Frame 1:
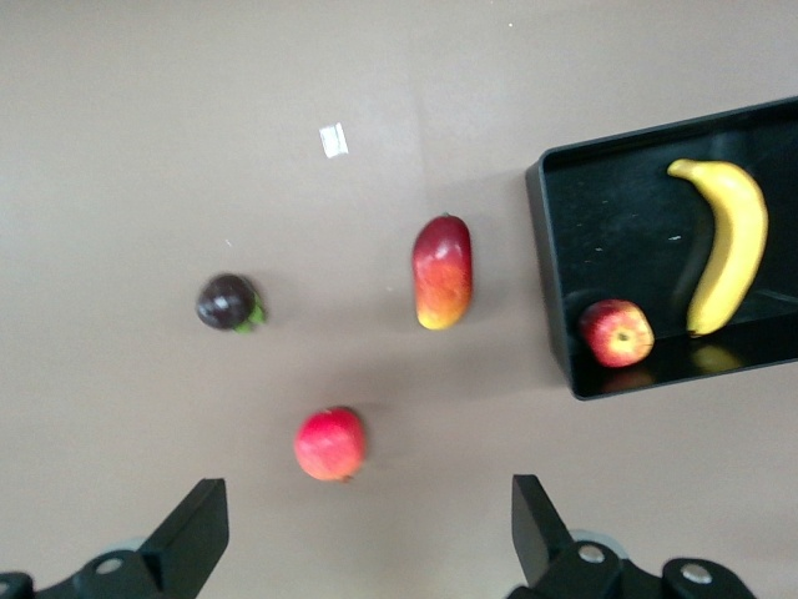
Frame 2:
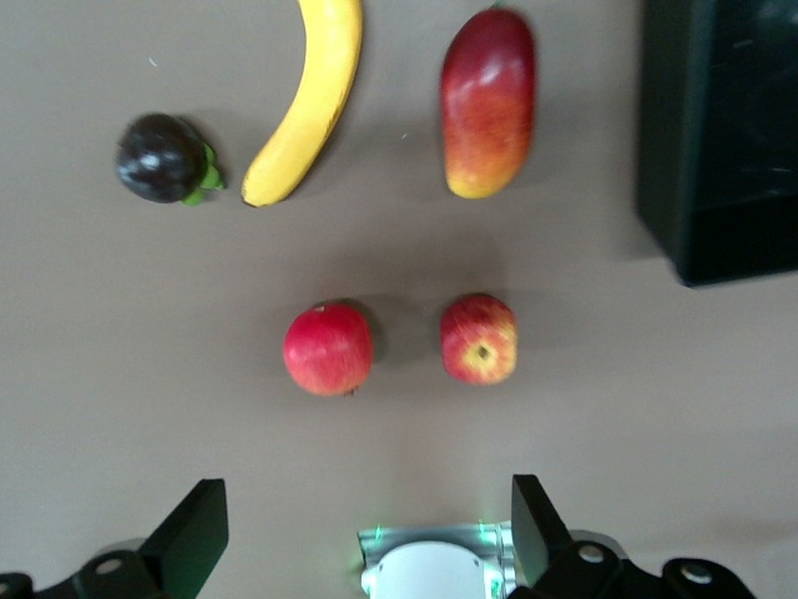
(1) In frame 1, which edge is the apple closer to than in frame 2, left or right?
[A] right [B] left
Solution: A
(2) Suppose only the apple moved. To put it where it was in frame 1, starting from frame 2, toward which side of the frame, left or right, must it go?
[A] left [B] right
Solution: B
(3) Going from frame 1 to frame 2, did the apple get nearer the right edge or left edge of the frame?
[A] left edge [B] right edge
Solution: A
